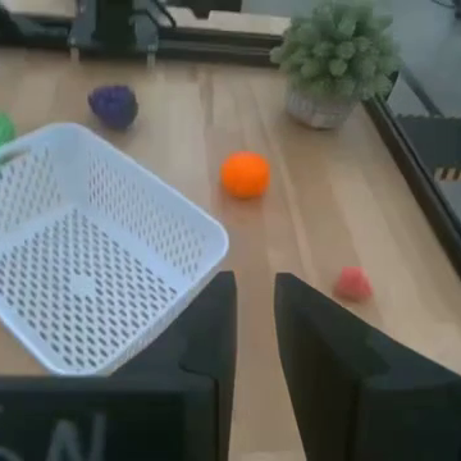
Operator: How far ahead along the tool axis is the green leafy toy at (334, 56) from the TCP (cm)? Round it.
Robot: 41 cm
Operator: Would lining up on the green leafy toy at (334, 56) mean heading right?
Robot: yes
